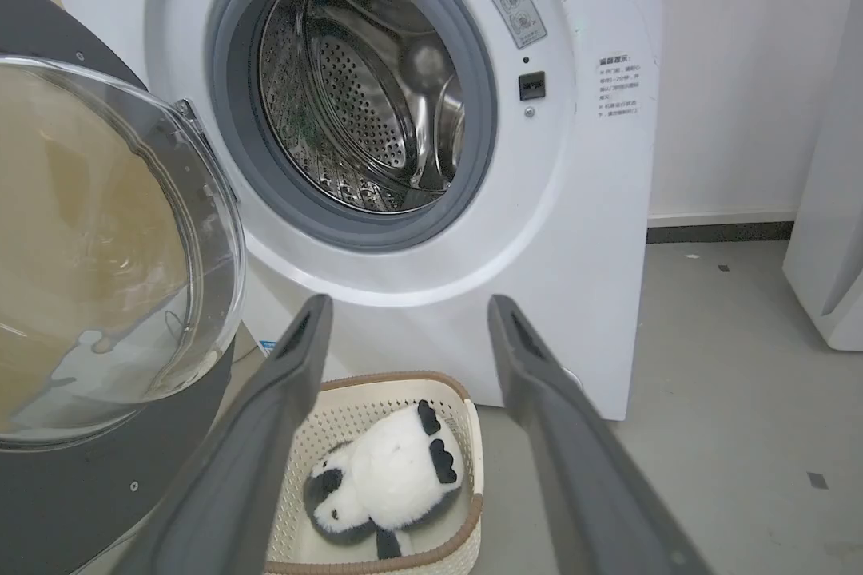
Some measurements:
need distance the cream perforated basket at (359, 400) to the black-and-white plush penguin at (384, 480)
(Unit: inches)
5
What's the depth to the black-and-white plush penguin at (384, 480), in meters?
0.47
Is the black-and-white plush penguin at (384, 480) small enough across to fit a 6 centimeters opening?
no
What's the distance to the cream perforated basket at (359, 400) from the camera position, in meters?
0.58
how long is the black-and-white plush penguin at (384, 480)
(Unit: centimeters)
21
